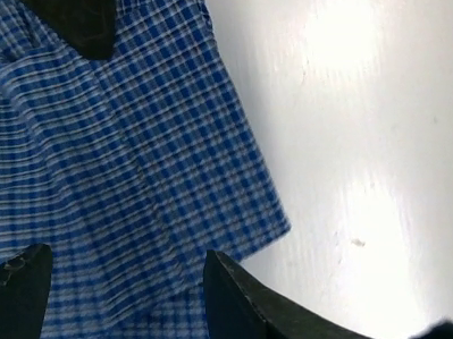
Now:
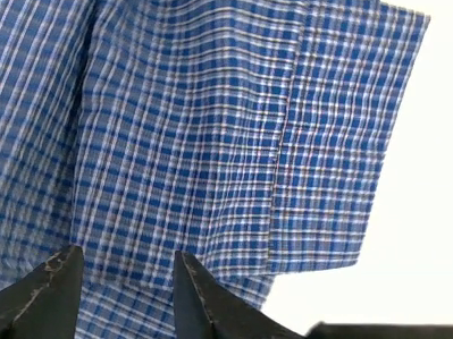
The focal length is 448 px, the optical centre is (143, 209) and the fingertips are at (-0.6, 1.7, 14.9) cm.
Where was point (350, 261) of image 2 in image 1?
[275, 234]
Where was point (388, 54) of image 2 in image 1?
[188, 63]
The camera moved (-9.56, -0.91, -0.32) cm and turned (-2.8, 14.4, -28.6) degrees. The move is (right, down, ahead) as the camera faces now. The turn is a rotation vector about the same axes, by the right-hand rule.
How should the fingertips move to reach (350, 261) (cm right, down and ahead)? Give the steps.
In image 1: (275, 234)
Lens distortion: small
Without the rotation = (275, 234) rotated by (2.8, -14.4, 28.6) degrees = (142, 243)
Disparity in x = 142 - 350 = -208 px
Pixels from centre = 142 - 143 = -1 px
Depth = (focal length × move right - pixels from centre × move ahead) / disparity = (448 × (-9.56) - (-1) × (-0.32)) / (-208) = (-4282.88 - 0.32) / (-208) = -4283.2 / (-208) = 20.6 cm
Right of the camera = (x - centre x) × depth / focal length = (350 - 143) × 20.6 / 448 = 9.5 cm
Down from the camera = (y - centre y) × depth / focal length = (261 - 209) × 20.6 / 448 = 2.4 cm
From the fingertips = (right, down, depth) - fingertips = (9.5, 2.4, 20.6) - (-0.6, 1.7, 14.9) = (10.1, 0.7, 5.7) cm
Between the fingers? no
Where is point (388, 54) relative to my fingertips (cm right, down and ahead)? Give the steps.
In image 1: (188, 63)
Lens distortion: small
Without the rotation = (188, 63) rotated by (2.8, -14.4, 28.6) degrees = (150, 53)
Disparity in x = 150 - 388 = -238 px
Pixels from centre = 150 - 143 = 7 px
Depth = (focal length × move right - pixels from centre × move ahead) / disparity = (448 × (-9.56) - 7 × (-0.32)) / (-238) = (-4282.88 - (-2.24)) / (-238) = -4280.64 / (-238) = 18.0 cm
Right of the camera ≈ 10.0 cm
Down from the camera ≈ -6.3 cm
From the fingertips = (right, down, depth) - fingertips = (10.0, -6.3, 18.0) - (-0.6, 1.7, 14.9) = (10.6, -8.0, 3.1) cm
Between the fingers? no
